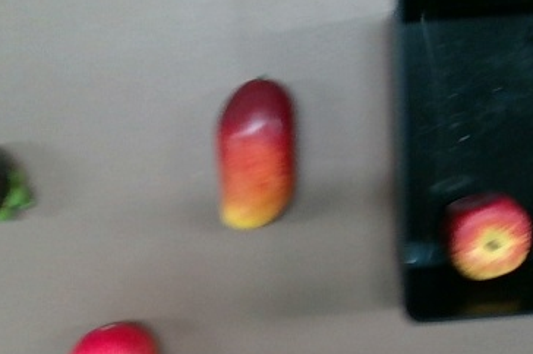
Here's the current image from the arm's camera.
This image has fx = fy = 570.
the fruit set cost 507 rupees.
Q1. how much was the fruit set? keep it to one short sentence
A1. it cost 507 rupees.

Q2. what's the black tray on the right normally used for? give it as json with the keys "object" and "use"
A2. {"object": "black tray", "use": "holding or carrying things"}

Q3. Taking depth into account, what's the distance between the dark-red-and-yellow mango at (255, 171) and the apple at (489, 236)? I need it in millimeters. Roughly is fine. Digits only.
A3. 191

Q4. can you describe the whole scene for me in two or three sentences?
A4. a red, orange and yellow mango-like fruit lies in the middle of a plain greyish surface. there's a black tray on the right with a red and yellow fruit in it, and a round red thing is cut off at the bottom edge. something dark with a green leafy end pokes in from the left, and the picture is a bit blurry.

Q5. What's the apple at (489, 236)'s width? I need it in millimeters. Roughly is fine. Digits only.
A5. 66

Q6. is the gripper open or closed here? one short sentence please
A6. can't tell, since no gripper fingers are visible in the photo.

